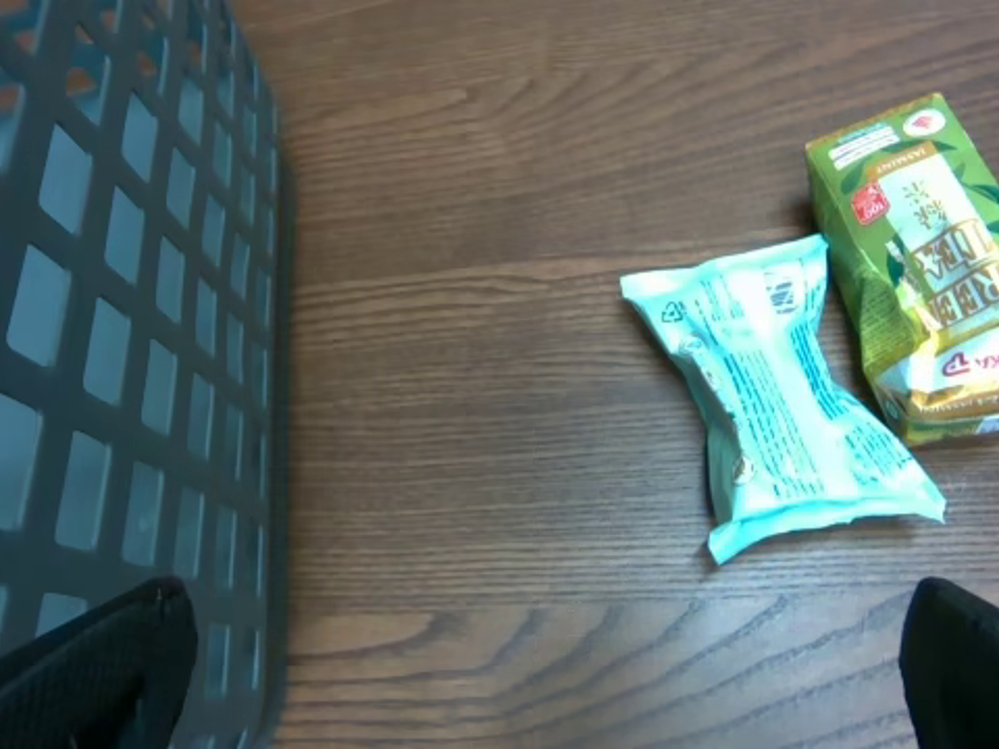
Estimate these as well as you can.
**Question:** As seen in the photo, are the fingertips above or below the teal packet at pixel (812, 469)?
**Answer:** Below.

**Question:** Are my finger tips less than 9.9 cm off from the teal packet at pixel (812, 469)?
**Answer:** No.

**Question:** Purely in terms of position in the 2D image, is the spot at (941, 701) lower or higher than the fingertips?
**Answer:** Lower.

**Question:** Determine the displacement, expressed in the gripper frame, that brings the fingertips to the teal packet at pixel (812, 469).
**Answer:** Right: 9.8 cm, then down: 6.2 cm, then forward: 12.8 cm.

